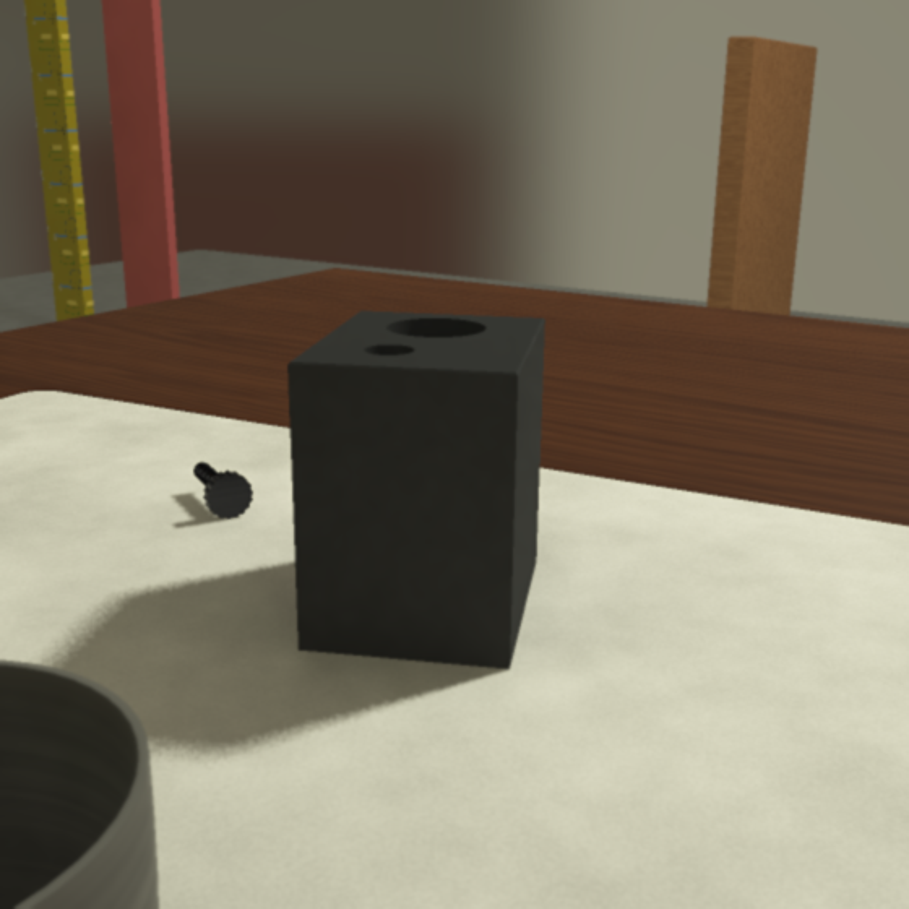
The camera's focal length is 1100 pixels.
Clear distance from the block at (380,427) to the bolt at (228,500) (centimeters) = 4.4
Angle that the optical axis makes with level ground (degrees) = 18
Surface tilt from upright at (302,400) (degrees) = 0
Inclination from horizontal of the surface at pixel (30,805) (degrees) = 87
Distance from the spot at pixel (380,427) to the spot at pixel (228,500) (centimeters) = 11.2
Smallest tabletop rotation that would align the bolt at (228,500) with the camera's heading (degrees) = 30
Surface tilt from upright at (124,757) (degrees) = 0
